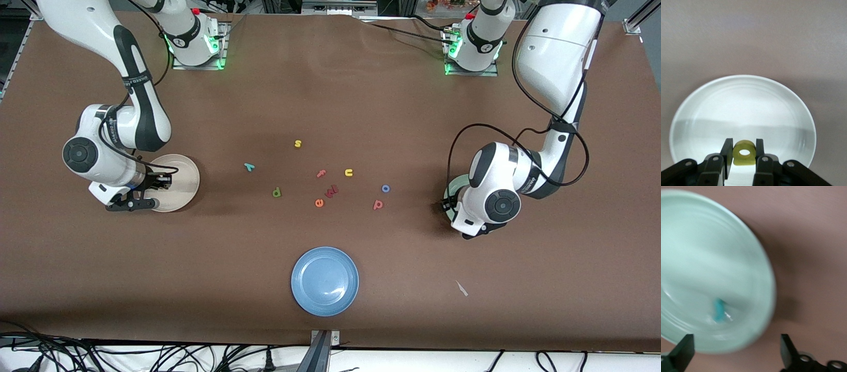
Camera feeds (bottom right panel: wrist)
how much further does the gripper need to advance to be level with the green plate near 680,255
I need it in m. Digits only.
0.026
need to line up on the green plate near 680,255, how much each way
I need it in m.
left by 0.071 and up by 0.091
